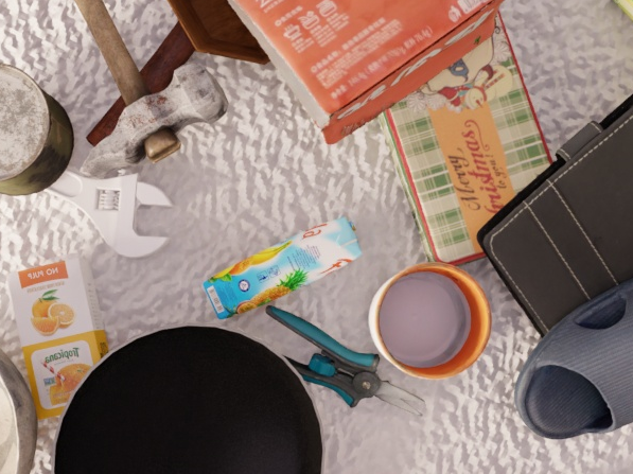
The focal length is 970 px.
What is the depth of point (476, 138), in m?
0.741
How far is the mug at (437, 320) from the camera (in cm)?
73.0
